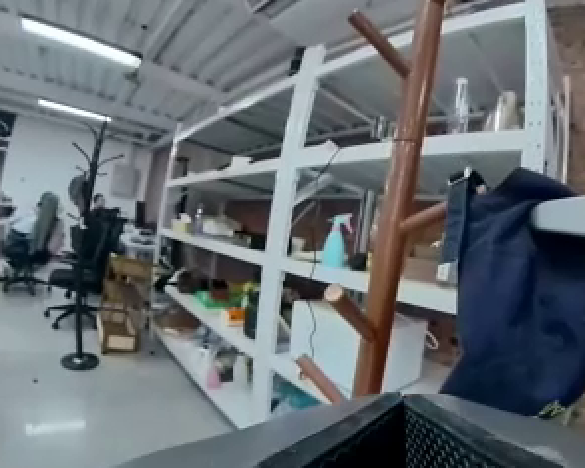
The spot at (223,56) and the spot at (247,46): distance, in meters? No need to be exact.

0.39

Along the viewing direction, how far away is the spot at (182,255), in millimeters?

3713

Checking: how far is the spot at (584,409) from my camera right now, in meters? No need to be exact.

0.69

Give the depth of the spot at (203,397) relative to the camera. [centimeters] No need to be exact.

188

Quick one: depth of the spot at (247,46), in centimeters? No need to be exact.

281

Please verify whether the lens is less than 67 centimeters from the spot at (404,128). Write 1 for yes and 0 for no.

1

